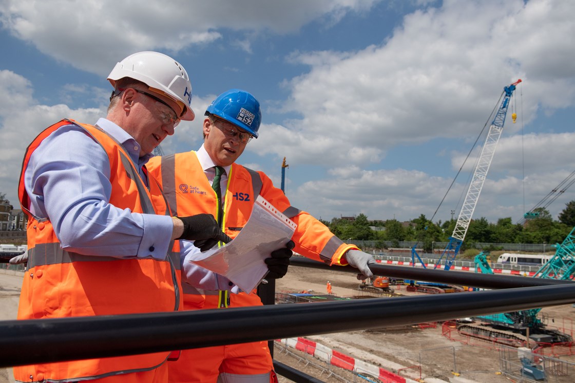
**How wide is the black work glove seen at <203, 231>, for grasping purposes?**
roughly 0.11 m

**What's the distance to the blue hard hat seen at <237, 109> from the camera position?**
2.52 m.

